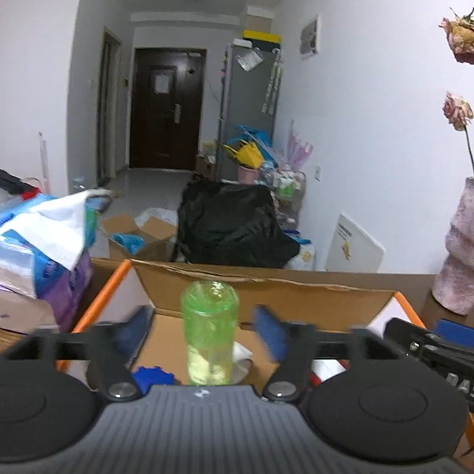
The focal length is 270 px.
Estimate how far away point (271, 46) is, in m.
2.248
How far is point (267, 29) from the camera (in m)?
2.563
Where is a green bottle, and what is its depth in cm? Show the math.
Position in the image: (209, 335)
Endpoints: (183, 332), (235, 332)
Span in pixels = 235 − 183 = 52 px
True span ≈ 2.6 cm
Depth = focal length × true span / span in pixels = 270 × 2.6 / 52 = 13.5 cm
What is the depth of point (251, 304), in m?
0.300
